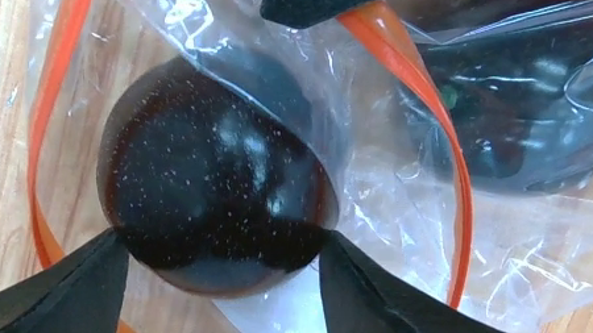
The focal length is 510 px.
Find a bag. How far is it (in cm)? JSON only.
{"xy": [407, 213], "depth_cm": 19.3}
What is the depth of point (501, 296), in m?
0.224
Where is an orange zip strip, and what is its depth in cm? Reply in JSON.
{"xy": [54, 74], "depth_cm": 15.2}
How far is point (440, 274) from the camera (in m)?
0.205
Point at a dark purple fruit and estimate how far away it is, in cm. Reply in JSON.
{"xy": [218, 174], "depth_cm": 12.3}
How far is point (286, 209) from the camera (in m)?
0.125
